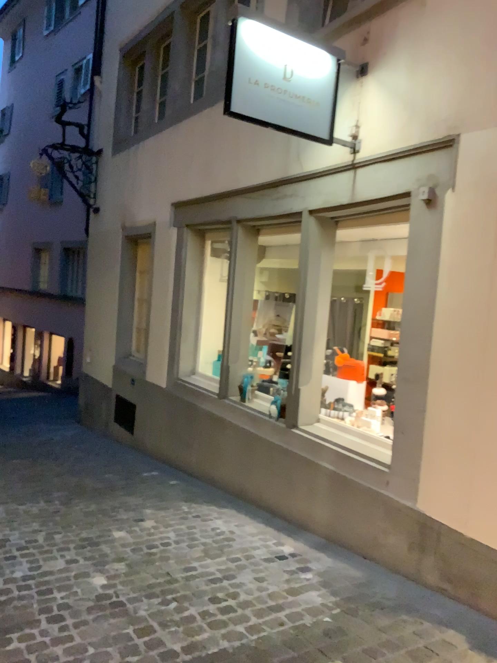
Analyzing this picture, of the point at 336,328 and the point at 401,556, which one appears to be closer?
the point at 401,556

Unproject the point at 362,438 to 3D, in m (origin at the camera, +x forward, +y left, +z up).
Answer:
(3.90, -0.81, -0.80)

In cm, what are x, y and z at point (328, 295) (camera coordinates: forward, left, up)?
(429, -63, 23)

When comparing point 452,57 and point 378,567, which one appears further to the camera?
point 378,567

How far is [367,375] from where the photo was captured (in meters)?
4.88

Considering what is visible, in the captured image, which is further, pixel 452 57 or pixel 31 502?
pixel 31 502

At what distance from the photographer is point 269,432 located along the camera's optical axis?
4.48 meters

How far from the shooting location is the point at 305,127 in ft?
11.3

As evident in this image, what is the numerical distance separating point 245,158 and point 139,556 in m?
3.29

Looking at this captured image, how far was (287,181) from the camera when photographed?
4.36m

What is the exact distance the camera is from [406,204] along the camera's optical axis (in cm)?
341

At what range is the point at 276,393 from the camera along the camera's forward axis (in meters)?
4.51

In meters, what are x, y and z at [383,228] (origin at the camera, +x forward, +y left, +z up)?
(3.80, -0.93, 0.66)

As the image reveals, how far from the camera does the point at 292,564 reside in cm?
329

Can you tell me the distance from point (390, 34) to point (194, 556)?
347 cm

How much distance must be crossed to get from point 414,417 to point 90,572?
6.74 feet

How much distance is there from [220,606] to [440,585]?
1.19m

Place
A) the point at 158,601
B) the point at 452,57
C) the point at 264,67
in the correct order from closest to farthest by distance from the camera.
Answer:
1. the point at 158,601
2. the point at 452,57
3. the point at 264,67

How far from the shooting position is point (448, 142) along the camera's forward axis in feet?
9.96

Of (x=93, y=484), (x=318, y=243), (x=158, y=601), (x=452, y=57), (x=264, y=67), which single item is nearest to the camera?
(x=158, y=601)

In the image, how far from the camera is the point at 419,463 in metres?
3.16

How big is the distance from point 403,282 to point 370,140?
983 millimetres

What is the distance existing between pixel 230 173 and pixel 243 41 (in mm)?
1803
